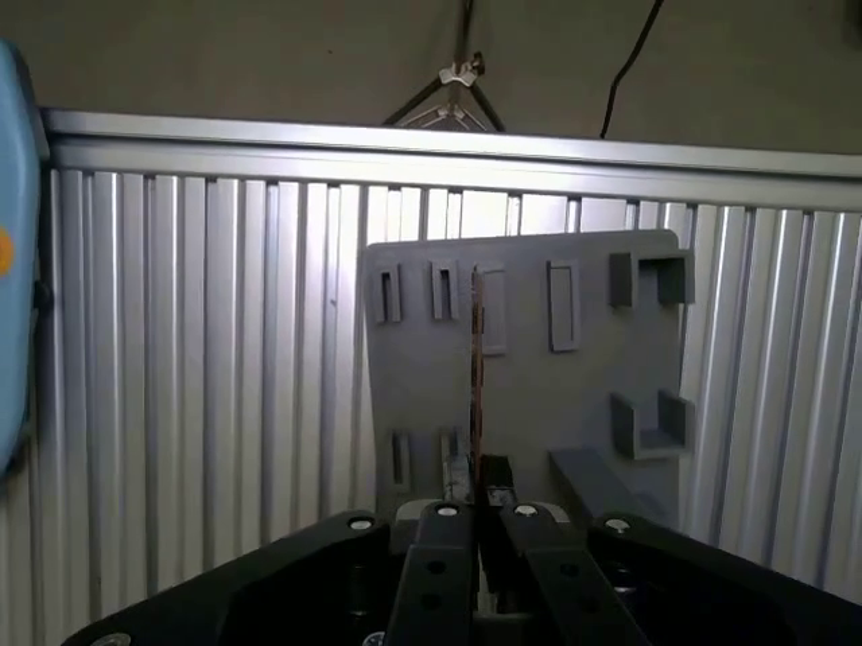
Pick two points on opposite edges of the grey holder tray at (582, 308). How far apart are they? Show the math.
Physical span ≈ 20.6 cm
Edges: (371, 378), (678, 378)
Apparent span = 678 - 371 = 307 px
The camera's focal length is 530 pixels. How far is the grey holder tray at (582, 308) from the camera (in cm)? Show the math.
Depth = focal length * physical span / apparent span = 530 * 20.6 / 307 = 35.6 cm
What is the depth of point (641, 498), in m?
0.363
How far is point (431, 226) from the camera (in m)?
0.349
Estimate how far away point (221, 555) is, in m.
0.367
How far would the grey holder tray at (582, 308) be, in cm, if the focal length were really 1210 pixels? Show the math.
Depth = focal length * physical span / apparent span = 1210 * 20.6 / 307 = 81.2 cm
